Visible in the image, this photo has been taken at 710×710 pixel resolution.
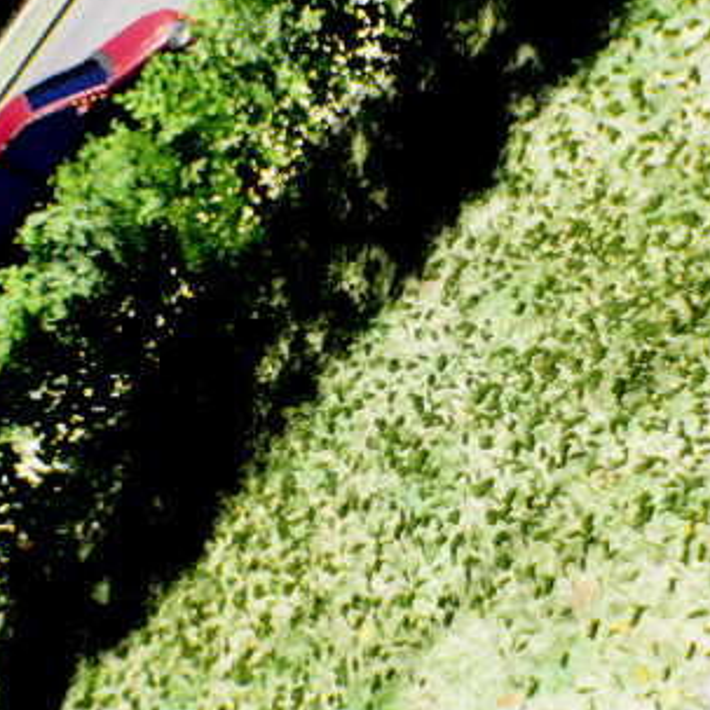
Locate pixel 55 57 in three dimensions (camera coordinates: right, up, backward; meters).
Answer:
(-5.94, 5.98, -15.94)

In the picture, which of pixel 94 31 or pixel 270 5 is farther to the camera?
pixel 94 31

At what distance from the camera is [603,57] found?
221 inches

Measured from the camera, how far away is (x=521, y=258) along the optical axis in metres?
5.35

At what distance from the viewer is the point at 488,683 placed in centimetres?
418

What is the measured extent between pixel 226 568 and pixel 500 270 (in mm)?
3188

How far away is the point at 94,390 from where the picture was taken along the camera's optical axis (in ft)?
23.0

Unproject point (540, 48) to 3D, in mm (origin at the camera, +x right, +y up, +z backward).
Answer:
(1567, 2547, -6187)

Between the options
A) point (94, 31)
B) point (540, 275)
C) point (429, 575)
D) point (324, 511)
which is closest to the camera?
point (429, 575)

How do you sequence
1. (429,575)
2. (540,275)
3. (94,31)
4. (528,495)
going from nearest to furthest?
(528,495)
(429,575)
(540,275)
(94,31)

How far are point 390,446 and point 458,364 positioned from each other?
76 centimetres

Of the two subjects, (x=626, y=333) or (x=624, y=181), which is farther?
(x=624, y=181)

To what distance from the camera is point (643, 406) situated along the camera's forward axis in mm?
4122

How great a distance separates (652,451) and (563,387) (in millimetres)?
730

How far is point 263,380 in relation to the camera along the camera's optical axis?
22.3ft

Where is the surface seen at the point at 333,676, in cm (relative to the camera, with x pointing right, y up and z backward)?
(-12, -212, -493)

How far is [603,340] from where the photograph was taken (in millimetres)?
4625

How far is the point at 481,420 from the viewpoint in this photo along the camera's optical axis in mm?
4892

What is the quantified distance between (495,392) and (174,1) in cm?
1046

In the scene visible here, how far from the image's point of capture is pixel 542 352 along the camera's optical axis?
4.90 m

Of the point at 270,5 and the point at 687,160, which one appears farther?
the point at 270,5

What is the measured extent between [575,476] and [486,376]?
40.6 inches

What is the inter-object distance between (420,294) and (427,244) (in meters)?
0.44
